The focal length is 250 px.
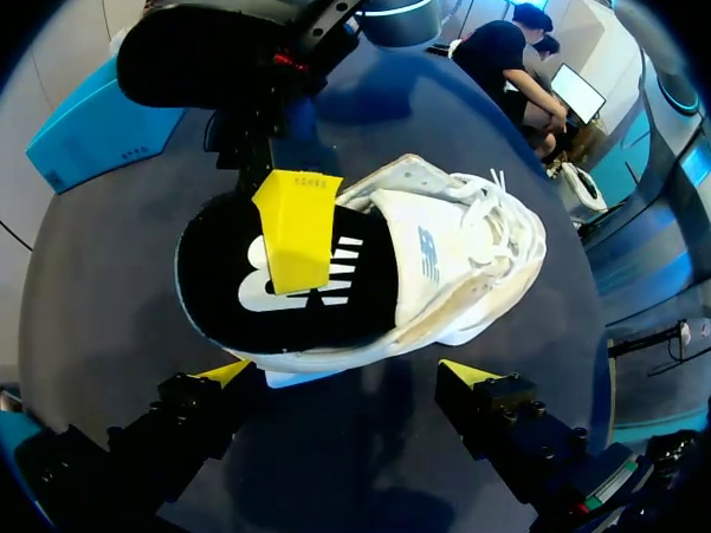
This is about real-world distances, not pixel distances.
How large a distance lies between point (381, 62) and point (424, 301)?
0.58 meters

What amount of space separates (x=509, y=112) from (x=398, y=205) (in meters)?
1.16

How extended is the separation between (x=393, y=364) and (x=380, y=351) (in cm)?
9.3

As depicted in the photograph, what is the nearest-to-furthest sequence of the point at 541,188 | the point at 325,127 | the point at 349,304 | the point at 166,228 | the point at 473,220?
the point at 349,304, the point at 473,220, the point at 166,228, the point at 325,127, the point at 541,188

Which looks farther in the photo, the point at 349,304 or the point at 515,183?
the point at 515,183

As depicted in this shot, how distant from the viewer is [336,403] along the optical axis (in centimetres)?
16.8

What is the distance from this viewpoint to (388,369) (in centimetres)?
18.4

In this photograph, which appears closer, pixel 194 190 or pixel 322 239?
pixel 322 239

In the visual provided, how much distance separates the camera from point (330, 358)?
10.1 cm

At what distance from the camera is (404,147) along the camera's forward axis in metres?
0.29

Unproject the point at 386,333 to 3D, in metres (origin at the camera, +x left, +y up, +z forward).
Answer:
(-0.013, -0.029, 0.104)

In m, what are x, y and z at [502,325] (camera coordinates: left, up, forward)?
(-0.145, -0.058, 0.212)

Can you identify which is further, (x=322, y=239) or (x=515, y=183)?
(x=515, y=183)

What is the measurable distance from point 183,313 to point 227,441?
145 mm

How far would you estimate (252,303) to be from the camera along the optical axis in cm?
7.2

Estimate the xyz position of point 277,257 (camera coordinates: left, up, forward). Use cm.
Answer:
(2.3, 0.3, 7.3)

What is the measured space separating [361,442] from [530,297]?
0.752ft

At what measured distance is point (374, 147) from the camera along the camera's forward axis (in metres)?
0.28

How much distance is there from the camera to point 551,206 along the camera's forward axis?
0.31m

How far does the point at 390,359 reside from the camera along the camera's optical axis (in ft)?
0.61

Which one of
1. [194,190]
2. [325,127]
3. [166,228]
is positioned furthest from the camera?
[325,127]

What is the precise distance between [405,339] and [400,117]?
339 millimetres

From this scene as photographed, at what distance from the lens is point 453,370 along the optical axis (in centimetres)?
9.1
